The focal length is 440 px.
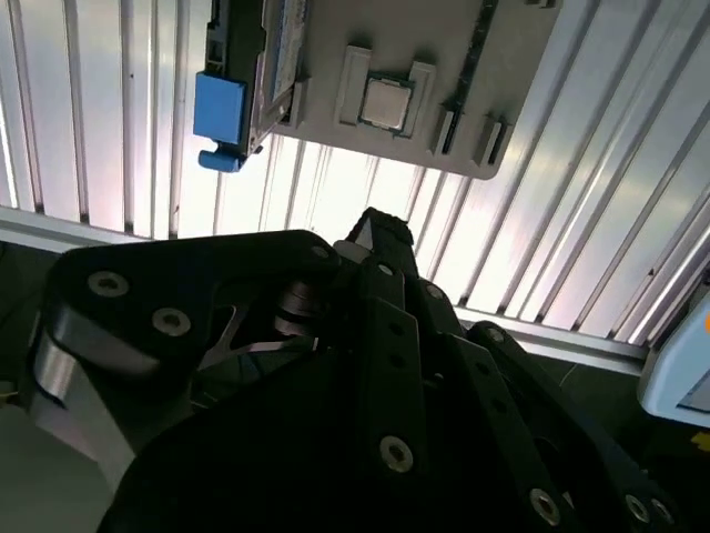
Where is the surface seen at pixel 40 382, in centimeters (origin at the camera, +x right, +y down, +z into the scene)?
(-5.5, 2.1, 7.7)

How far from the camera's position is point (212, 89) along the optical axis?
186 mm

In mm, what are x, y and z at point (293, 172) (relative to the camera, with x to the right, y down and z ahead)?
(-50, -77, 369)

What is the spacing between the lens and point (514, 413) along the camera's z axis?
0.084 metres

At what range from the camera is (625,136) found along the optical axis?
0.346 meters

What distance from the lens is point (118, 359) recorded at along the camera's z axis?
0.219 ft

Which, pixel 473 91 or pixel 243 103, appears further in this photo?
pixel 473 91

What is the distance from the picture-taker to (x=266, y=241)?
0.105 m

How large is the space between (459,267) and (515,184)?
0.290 feet

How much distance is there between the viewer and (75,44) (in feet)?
1.065

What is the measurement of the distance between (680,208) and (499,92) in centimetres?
19.6

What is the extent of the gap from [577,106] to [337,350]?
333 millimetres

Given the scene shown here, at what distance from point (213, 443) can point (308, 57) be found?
12.14 inches

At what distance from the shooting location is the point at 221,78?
0.185m

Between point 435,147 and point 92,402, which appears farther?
point 435,147

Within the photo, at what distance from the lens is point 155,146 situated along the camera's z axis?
0.361 metres

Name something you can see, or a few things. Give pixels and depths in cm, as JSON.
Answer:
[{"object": "disk", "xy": [250, 78], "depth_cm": 18.7}]

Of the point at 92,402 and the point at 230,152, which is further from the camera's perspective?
the point at 230,152
